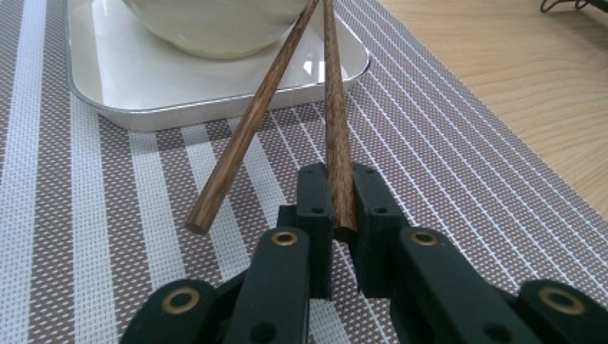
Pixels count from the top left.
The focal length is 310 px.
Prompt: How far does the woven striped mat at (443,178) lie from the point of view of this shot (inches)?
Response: Roughly 6.4 inches from the viewpoint.

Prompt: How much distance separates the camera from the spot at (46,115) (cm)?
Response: I'd say 14.3 centimeters.

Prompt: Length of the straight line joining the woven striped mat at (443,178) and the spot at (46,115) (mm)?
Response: I'd say 197 millimeters.

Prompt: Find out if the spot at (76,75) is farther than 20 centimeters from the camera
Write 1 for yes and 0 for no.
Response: 0

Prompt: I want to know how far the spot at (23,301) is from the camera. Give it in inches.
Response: I'd say 3.9 inches.

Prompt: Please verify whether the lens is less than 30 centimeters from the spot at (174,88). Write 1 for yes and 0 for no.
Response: 1

